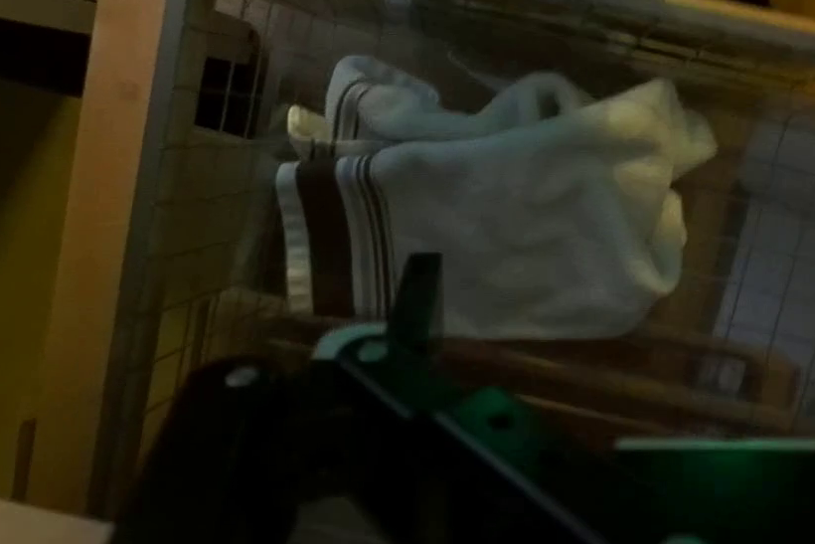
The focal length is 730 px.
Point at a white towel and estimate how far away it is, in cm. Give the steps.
Position in the image: (520, 186)
Edges: (275, 186), (682, 217)
Size in pixels = √((682 − 275)² + (217 − 186)²) = 408 px
Real size ≈ 29.0 cm
Distance from the camera = focal length × real size / size in pixels = 730 × 29.0 / 408 = 51.9 cm
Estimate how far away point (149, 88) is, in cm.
38.6
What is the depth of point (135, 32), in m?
0.382
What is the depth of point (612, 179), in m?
0.488
